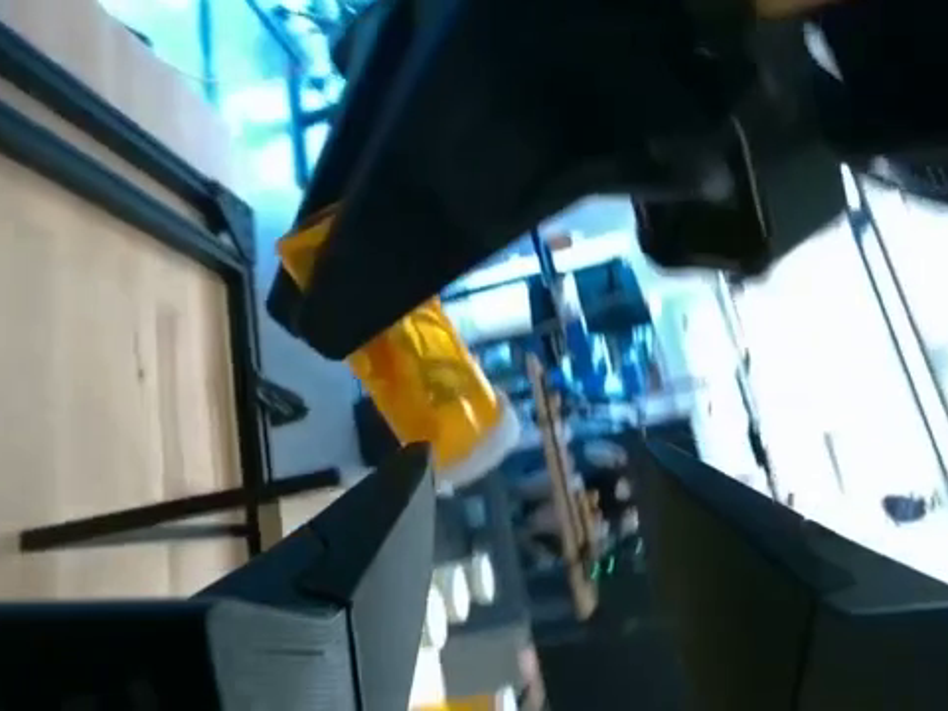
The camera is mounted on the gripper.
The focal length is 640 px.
**Question:** How far should I advance the hand so its fingertips are level with the orange-yellow medicine bottle seen at (417, 368)?
(A) 5.5 centimeters (B) 3.9 centimeters
**Answer:** (B)

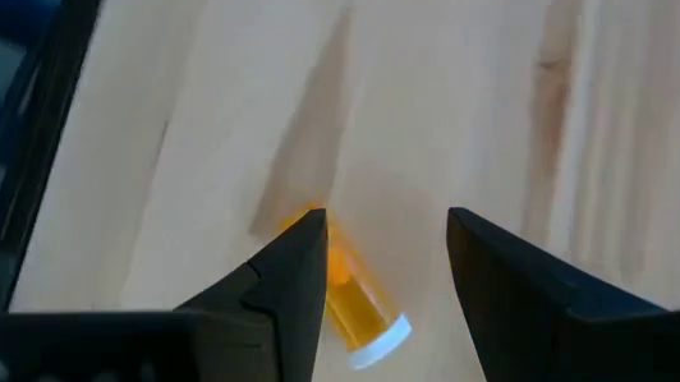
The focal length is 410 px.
**Question:** How far should I advance the hand so its fingertips are level with the white cap seen at (367, 355)?
(A) 2.7 centimeters (B) 4.1 centimeters
**Answer:** (A)

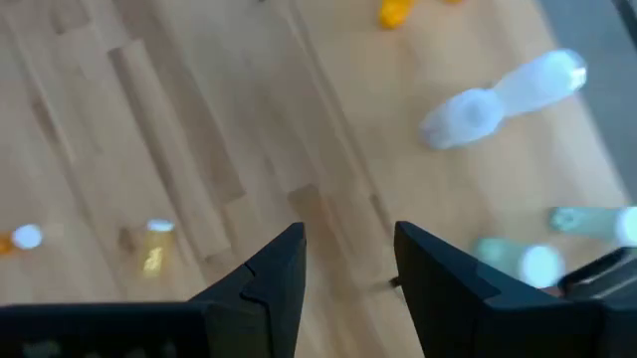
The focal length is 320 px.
**Question:** How far should I advance the hand so its fingertips are level with the white cap seen at (27, 234)?
(A) 13.9 centimeters (B) 21.5 centimeters (C) 8.9 centimeters
**Answer:** (B)

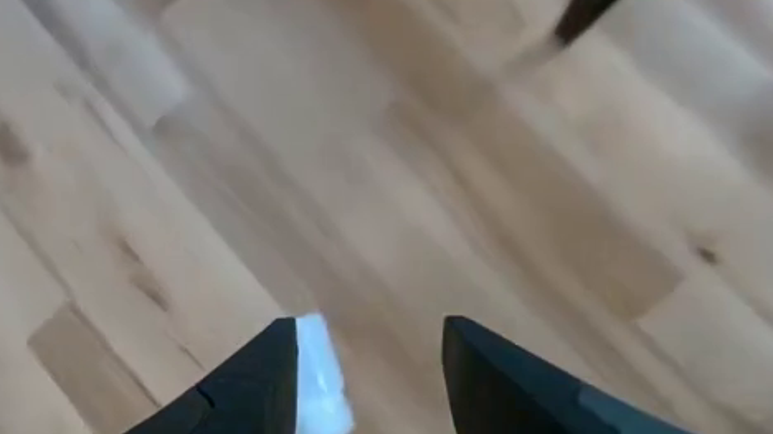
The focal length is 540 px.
**Question:** How far should I advance the hand so its fingertips are level with the white bottle seen at (322, 413)?
(A) 18.1 centimeters (B) 12.1 centimeters (C) 8.1 centimeters
**Answer:** (B)

